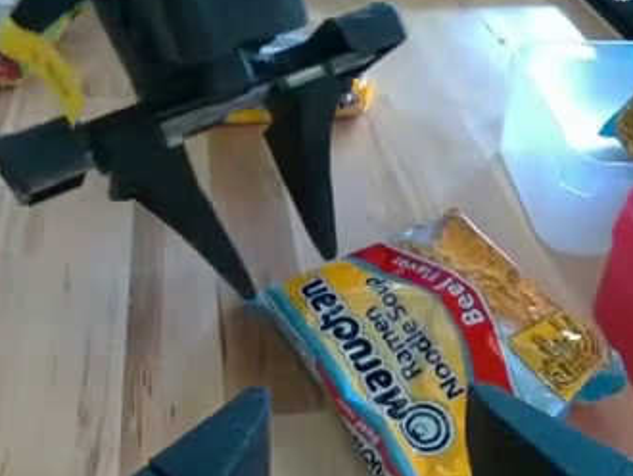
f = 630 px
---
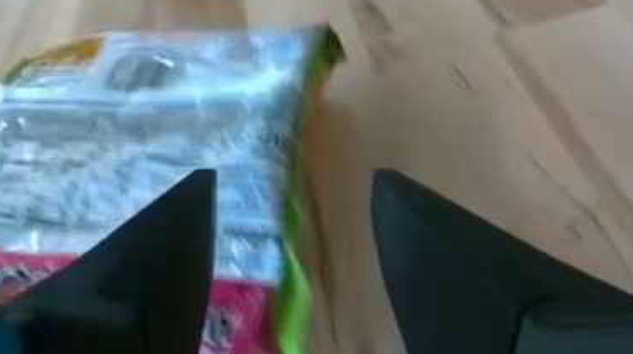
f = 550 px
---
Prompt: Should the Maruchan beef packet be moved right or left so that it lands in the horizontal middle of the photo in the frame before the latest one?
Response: Left

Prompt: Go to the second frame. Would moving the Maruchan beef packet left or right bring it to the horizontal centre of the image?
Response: Right

